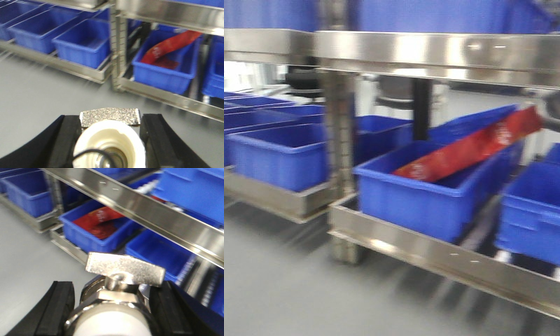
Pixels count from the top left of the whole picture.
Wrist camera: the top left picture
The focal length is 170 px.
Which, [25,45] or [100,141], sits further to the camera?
[25,45]

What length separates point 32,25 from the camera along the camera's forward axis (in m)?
1.690

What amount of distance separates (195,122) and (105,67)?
0.748m

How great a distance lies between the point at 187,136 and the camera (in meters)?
1.156

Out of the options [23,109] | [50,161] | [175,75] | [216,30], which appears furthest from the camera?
[23,109]

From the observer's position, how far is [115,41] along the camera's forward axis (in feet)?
3.695

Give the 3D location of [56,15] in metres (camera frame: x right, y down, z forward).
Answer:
(-0.521, -0.626, 1.785)

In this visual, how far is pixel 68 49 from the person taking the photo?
132.4 cm

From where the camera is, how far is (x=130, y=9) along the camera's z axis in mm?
842

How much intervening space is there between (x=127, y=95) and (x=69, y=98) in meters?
0.465

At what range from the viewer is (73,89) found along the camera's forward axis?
1.444 m

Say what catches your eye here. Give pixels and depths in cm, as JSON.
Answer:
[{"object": "valve", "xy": [108, 143], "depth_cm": 11.4}]

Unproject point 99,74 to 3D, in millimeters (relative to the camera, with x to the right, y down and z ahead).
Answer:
(-59, -11, 1302)

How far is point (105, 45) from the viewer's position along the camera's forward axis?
1240mm

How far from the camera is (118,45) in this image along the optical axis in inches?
45.42

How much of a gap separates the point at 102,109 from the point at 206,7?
668mm

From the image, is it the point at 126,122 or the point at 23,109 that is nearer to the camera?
the point at 126,122

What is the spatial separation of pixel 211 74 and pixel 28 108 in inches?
50.02
